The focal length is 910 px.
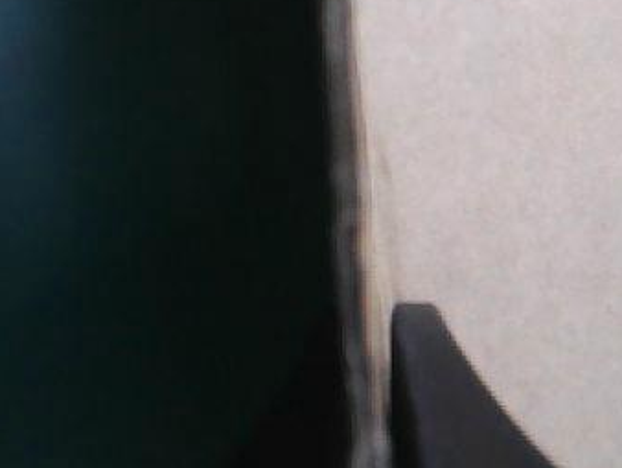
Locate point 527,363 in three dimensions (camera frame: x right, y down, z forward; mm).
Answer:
(43, 25, 181)

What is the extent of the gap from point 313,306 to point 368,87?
0.04 m

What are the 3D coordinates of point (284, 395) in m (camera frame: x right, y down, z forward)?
(-0.003, 0.016, 0.096)

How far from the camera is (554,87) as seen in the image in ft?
0.57

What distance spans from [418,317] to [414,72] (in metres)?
0.06

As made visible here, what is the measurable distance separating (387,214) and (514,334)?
37 millimetres

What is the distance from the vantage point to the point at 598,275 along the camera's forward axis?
0.603 feet

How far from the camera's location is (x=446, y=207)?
0.556 ft

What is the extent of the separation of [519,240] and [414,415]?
0.09 metres

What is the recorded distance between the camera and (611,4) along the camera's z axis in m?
0.17

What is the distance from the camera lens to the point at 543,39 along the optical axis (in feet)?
0.56

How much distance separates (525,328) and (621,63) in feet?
0.19

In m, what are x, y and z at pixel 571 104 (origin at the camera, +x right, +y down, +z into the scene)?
(0.051, -0.025, 0.176)

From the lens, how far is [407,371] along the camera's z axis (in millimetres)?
98

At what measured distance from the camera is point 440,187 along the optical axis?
0.17 meters

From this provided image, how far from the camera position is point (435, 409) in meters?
0.09

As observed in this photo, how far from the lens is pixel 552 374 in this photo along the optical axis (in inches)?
7.22
